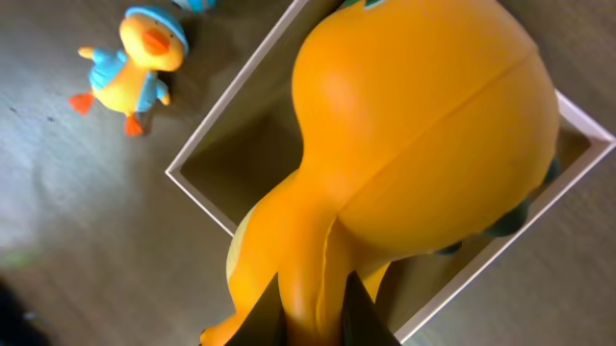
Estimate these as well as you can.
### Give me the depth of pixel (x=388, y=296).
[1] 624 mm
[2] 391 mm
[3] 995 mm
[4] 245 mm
4

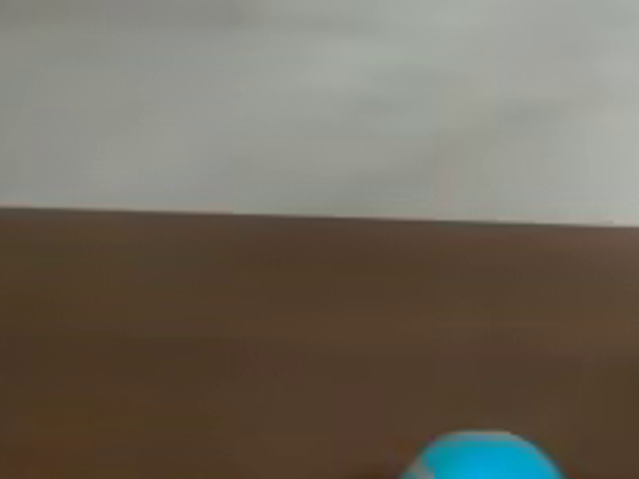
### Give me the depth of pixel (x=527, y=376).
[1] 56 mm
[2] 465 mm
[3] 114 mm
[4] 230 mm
2

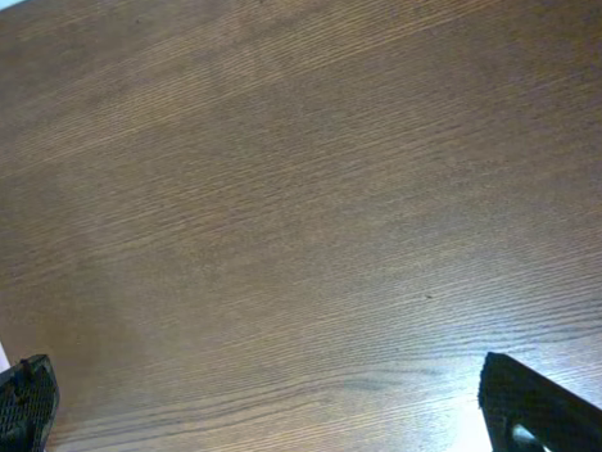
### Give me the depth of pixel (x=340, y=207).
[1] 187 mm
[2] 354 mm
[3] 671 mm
2

